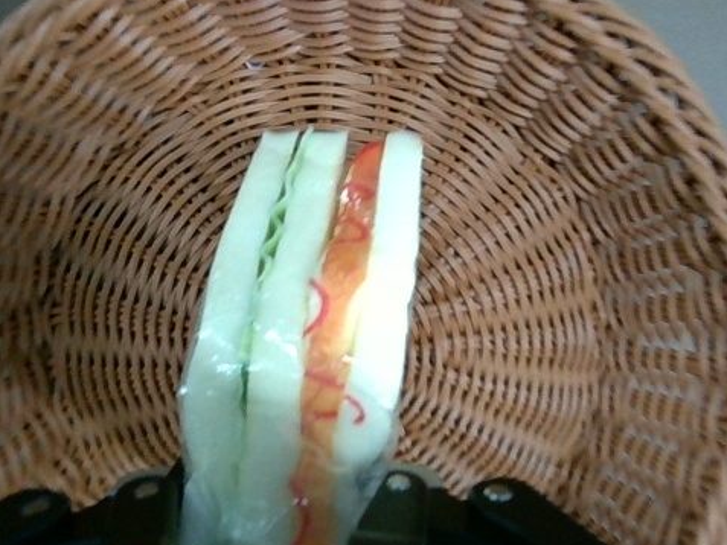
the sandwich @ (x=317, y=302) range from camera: 15.0 cm
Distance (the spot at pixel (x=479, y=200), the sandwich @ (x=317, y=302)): 9.7 cm
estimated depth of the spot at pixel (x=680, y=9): 23.2 cm
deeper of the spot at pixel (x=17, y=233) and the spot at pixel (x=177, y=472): the spot at pixel (x=17, y=233)
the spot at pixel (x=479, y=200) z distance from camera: 22.1 cm
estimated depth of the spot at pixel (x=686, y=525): 20.3 cm
